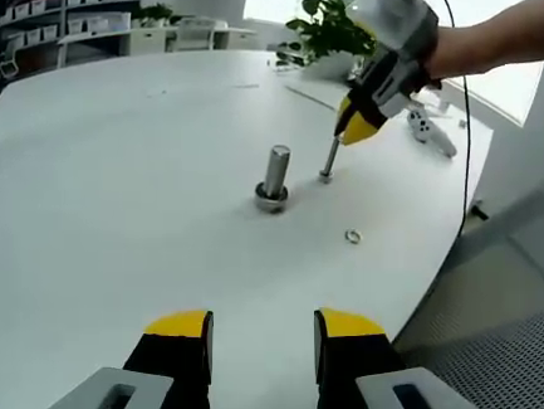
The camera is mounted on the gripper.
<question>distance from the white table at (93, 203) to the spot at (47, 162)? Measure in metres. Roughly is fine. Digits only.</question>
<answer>0.14</answer>
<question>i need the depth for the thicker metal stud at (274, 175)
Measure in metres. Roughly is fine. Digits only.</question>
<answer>0.26</answer>
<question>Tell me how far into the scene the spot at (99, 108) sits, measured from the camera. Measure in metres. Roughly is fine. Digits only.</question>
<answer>0.42</answer>
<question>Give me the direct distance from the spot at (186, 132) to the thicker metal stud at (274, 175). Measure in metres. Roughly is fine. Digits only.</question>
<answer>0.20</answer>
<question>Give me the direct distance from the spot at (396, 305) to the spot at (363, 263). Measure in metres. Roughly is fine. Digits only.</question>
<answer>0.05</answer>
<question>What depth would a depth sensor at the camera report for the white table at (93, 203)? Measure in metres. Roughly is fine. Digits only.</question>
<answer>0.24</answer>
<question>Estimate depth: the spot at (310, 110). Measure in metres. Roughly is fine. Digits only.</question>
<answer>0.57</answer>
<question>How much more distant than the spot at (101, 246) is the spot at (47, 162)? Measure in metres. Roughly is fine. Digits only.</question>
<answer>0.07</answer>
